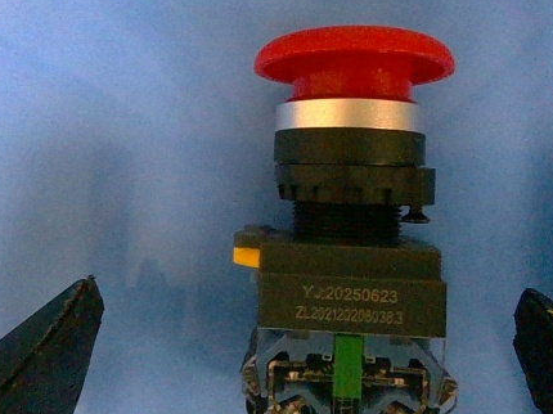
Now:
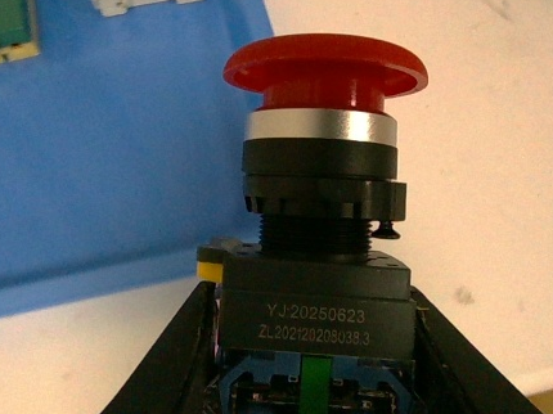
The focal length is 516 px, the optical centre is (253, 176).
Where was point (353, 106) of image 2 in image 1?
moved
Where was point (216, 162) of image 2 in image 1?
[496, 294]
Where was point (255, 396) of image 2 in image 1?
moved
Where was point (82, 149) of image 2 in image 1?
[160, 177]
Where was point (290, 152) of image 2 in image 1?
moved
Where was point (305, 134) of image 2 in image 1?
moved
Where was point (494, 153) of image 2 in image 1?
out of view
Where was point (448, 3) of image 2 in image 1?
out of view
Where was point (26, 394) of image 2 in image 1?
out of view
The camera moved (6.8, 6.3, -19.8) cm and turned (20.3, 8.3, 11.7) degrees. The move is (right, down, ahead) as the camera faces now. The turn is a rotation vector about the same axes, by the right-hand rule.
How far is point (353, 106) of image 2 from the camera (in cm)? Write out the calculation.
In image 1: it moved, so can't triangulate
Depth ≈ 8.5 cm
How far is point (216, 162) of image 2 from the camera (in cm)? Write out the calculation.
In image 1: (496, 294)
Lens distortion: small
With the camera's turn undone = (496, 294) rotated by (-20.3, -8.3, -11.7) degrees = (475, 444)
Parallax in y = 444 − 162 = 282 px
Pixels from centre = 444 − 176 = 268 px
Depth = (focal length × move down − pixels from centre × move ahead) ÷ parallax = (516 × 6.3 − 268 × (-19.8)) ÷ 282 = (3250.8 − (-5306.4)) ÷ 282 = 8557.2 ÷ 282 = 30.3 cm
